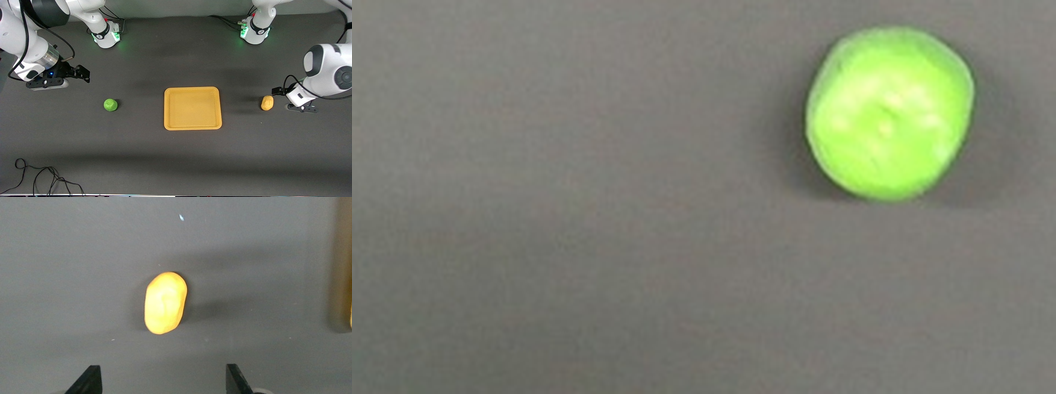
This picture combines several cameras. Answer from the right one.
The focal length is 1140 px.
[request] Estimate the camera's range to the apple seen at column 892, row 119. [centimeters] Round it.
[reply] About 46 centimeters.
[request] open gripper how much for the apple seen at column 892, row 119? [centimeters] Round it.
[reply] Somewhere near 7 centimeters.
